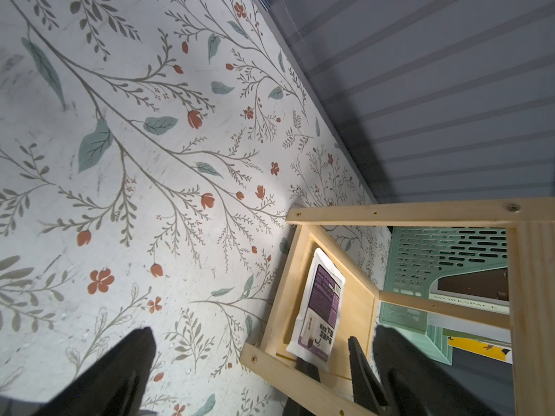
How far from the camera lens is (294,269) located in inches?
11.27

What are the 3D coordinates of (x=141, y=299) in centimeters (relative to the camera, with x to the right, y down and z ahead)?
(-10.8, 6.8, 17.6)

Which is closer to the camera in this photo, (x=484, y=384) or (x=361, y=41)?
(x=361, y=41)

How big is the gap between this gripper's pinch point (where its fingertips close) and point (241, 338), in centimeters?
17.8

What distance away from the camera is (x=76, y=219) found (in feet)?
0.48

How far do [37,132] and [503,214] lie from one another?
31.6 cm

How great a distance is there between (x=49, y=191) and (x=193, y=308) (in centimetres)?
13.8

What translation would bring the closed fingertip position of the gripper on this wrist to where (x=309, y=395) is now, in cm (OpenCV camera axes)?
(3.2, 9.2, 9.6)

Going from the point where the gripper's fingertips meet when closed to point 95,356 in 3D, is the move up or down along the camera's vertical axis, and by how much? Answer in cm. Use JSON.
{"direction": "down", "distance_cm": 4.6}

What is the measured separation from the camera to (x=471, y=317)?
39.2 centimetres

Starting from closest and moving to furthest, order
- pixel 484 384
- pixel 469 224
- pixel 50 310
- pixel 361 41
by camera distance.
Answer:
pixel 50 310 < pixel 469 224 < pixel 361 41 < pixel 484 384

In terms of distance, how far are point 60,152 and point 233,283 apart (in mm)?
177

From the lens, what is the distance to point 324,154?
39.2 cm

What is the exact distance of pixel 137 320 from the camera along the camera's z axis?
0.17m

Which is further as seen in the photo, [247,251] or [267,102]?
[267,102]

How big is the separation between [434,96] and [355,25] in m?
0.15

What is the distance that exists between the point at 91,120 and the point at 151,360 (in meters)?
0.15

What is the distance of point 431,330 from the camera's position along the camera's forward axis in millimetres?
542

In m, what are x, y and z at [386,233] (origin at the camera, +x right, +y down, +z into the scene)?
(0.265, 0.059, 0.597)

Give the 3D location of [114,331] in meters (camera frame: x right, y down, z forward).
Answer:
(-0.119, 0.085, 0.162)

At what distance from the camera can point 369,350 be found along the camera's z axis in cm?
44.3

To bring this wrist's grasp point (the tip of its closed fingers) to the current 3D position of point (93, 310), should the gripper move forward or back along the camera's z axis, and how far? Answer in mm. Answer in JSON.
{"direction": "forward", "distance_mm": 58}

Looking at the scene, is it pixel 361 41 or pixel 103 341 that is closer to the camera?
pixel 103 341

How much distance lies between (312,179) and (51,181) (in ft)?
0.99

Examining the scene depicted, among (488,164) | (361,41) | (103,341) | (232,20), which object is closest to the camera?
(103,341)

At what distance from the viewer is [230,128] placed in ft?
0.82

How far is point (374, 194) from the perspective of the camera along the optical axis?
601mm
